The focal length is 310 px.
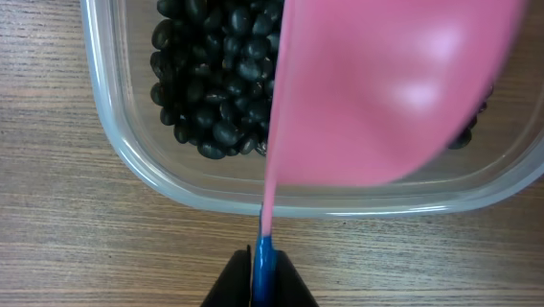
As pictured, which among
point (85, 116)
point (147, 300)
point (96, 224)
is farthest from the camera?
point (147, 300)

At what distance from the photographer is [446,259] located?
21.6cm

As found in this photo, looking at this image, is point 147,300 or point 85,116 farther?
point 147,300

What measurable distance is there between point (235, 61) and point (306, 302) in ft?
0.29

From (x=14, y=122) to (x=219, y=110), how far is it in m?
0.12

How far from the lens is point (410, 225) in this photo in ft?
0.67

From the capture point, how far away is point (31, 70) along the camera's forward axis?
0.15 m

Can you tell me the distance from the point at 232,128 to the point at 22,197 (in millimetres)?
144

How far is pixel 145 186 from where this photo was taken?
0.586ft

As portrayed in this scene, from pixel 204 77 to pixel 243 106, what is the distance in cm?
1.8

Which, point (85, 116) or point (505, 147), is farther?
point (505, 147)

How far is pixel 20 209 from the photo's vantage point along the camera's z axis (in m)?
0.17

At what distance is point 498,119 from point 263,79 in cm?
15.3

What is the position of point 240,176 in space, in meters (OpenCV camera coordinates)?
(-0.018, 0.013, 0.182)

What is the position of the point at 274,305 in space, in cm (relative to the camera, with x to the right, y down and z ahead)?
(0.1, 3.7, 7.5)

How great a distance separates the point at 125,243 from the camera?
188mm

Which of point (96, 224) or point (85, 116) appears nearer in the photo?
point (85, 116)

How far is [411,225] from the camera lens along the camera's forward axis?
20.5 centimetres

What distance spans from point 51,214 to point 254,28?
162 mm

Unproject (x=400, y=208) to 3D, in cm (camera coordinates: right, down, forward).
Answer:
(4.7, 2.0, 11.5)

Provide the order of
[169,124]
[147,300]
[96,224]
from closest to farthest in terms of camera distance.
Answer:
[169,124] → [96,224] → [147,300]

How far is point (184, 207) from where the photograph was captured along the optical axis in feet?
0.61

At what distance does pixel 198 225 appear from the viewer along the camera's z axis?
0.622 ft
